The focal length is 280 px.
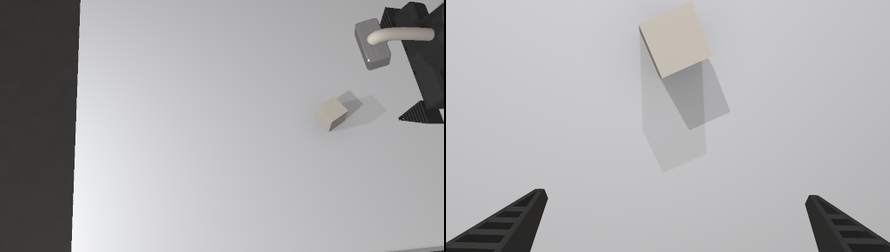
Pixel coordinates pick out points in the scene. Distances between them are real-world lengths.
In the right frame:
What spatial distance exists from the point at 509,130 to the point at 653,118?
9.3 cm

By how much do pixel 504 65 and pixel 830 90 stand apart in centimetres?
21.6

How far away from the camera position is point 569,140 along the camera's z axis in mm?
188

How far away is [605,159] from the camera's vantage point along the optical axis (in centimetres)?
19.2

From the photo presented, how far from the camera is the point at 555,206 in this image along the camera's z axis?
0.642 ft

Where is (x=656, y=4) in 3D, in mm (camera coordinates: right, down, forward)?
(-7, -75, 176)

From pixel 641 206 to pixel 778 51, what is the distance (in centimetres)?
14.2

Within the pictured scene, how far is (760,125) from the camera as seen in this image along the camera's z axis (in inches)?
7.73

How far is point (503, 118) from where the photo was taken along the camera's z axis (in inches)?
7.15

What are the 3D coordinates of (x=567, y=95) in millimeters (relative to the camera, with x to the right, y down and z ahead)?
(-64, -19, 182)

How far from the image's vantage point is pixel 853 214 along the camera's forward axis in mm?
217

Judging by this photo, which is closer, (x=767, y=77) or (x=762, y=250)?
(x=767, y=77)

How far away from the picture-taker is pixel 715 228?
209mm

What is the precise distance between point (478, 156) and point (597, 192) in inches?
3.08

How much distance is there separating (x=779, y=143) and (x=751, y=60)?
6.3 centimetres

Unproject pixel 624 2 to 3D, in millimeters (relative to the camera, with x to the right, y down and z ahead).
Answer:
(-27, -75, 174)

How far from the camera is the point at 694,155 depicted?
0.645ft

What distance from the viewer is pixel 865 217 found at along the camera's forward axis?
0.715ft

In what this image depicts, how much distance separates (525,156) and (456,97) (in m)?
0.05
